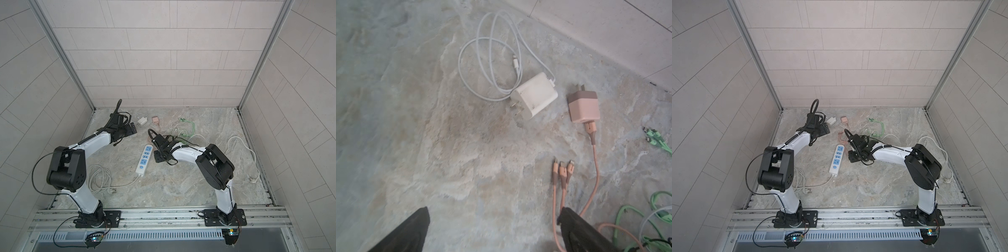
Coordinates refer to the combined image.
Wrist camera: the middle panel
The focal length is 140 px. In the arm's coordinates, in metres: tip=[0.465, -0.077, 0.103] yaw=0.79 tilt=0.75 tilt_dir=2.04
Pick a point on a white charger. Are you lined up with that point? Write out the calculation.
White charger: at (534, 96)
Spot straight below the gripper: (472, 193)
Error right in the picture ~ 0.081 m
Error up in the picture ~ 0.124 m
Picture right, in the arm's axes = (cos(yaw), sin(yaw)) = (cos(0.79), sin(0.79)) = (0.704, 0.710)
Picture up, in the arm's axes = (-sin(yaw), cos(yaw)) = (-0.710, 0.704)
Move = error right * picture right + error up * picture up = 0.081 * (0.704, 0.710) + 0.124 * (-0.710, 0.704) = (-0.031, 0.145) m
Goal = tip + move = (0.465, -0.077) + (-0.031, 0.145) = (0.434, 0.068) m
Length of the move = sqrt((-0.031)**2 + 0.145**2) = 0.148 m
Lined up (within 0.02 m)? 0.148 >= 0.02, so no
